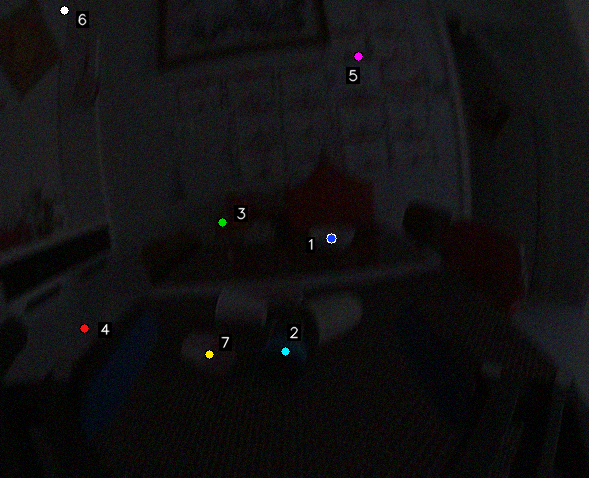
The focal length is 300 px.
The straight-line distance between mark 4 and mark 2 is 143.5 centimeters.
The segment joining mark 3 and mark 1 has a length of 62.9 centimeters.
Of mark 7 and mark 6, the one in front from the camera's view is mark 7.
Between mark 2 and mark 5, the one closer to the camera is mark 2.
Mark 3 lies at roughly 142.1 centimeters from the camera.
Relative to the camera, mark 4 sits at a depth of 126.0 centimeters.
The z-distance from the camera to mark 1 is 101.4 centimeters.
